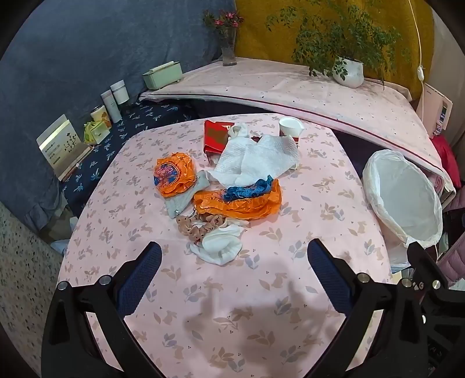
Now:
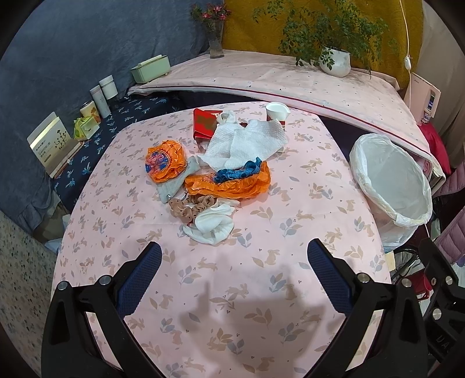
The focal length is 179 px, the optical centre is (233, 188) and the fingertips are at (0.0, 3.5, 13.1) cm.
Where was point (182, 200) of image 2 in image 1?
[190, 217]
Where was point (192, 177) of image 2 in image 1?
[201, 193]
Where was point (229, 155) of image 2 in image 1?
[240, 171]
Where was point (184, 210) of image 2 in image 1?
[192, 230]
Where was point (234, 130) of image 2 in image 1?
[246, 145]
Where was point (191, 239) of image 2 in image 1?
[198, 257]
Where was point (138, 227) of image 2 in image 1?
[144, 241]
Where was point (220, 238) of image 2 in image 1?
[227, 259]
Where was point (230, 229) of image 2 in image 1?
[237, 250]
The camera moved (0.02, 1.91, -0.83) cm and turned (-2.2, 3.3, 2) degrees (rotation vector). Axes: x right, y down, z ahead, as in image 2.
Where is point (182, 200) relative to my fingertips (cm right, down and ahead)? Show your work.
In image 1: (190, 217)
Lens distortion: small
Corrected for the turn = (190, 217) rotated by (2.2, -3.3, -2) degrees = (180, 212)
Disparity in y = 212 - 200 = 12 px
Pixels from centre = 212 - 188 = 24 px
Depth = (focal length × move down - pixels from centre × move ahead) / disparity = (179 × 1.91 - 24 × (-0.83)) / 12 = (341.89 - (-19.92)) / 12 = 361.81 / 12 = 30.2 cm
Right of the camera = (x - centre x) × depth / focal length = (182 - 233) × 30.2 / 179 = -8.6 cm
Down from the camera = (y - centre y) × depth / focal length = (200 - 188) × 30.2 / 179 = 2.0 cm
Offset = (right, down, depth) - fingertips = (-8.6, 2.0, 30.2) - (0.0, 3.5, 13.1) = (-8.6, -1.5, 17.1) cm
Between the fingers? no
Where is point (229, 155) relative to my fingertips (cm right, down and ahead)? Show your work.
In image 1: (240, 171)
Lens distortion: small
Corrected for the turn = (240, 171) rotated by (2.2, -3.3, -2) degrees = (229, 164)
Disparity in y = 164 - 155 = 9 px, too small to triangulate
Estimated depth ≈ 34.6 cm
Right of the camera = (x - centre x) × depth / focal length = (229 - 233) × 34.6 / 179 = -0.8 cm
Down from the camera = (y - centre y) × depth / focal length = (155 - 188) × 34.6 / 179 = -6.4 cm
Offset = (right, down, depth) - fingertips = (-0.8, -6.4, 34.6) - (0.0, 3.5, 13.1) = (-0.8, -9.9, 21.5) cm
Between the fingers? no
